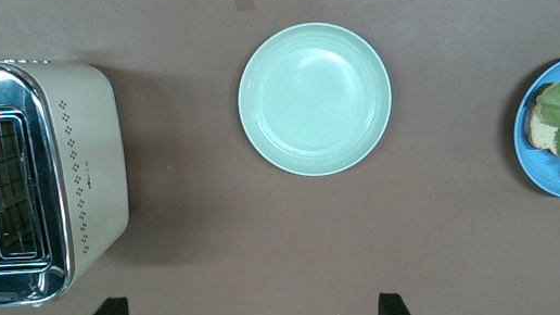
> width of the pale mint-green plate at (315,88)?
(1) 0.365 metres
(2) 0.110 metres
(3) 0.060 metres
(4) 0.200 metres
4
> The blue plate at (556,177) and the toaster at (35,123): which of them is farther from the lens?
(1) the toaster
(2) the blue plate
2
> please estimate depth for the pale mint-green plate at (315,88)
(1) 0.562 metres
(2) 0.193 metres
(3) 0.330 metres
1
